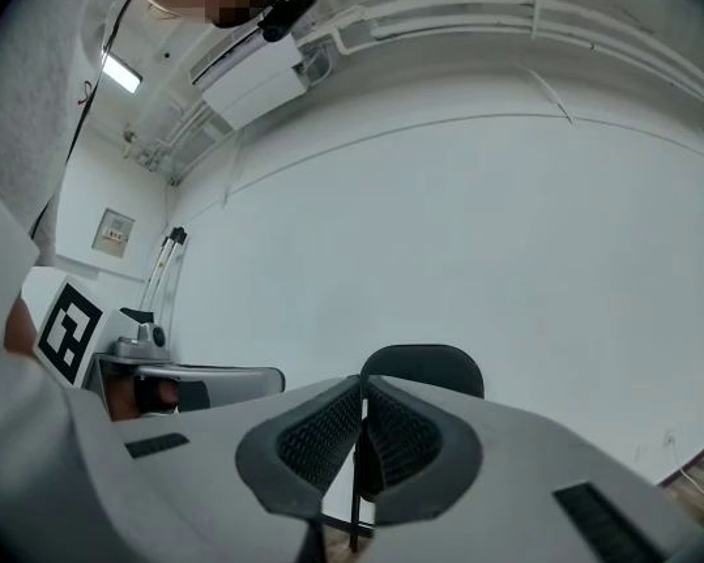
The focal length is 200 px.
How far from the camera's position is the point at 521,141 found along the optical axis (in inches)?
24.00

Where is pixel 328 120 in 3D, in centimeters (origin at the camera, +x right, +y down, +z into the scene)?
(-17.4, -110.7, 112.8)

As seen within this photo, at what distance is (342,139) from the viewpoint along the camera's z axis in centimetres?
101.7

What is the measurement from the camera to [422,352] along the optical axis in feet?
2.03

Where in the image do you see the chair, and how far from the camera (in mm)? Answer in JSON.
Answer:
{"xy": [426, 369], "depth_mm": 600}

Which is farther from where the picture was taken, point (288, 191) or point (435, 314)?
point (288, 191)

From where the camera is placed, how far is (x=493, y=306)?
0.57 metres

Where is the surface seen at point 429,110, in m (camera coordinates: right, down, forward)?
(0.424, -0.963, 0.843)

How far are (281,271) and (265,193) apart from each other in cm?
59.5

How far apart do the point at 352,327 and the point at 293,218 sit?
2.131 feet

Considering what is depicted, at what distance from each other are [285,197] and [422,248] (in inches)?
32.89

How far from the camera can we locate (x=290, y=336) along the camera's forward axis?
0.85m

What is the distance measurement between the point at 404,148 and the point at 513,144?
533 millimetres

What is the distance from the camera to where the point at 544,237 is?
527 mm

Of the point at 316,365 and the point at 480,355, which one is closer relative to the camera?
the point at 480,355

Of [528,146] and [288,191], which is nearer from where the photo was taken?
[528,146]

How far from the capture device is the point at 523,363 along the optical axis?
1.595 feet

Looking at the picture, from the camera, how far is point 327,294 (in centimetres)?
82.2
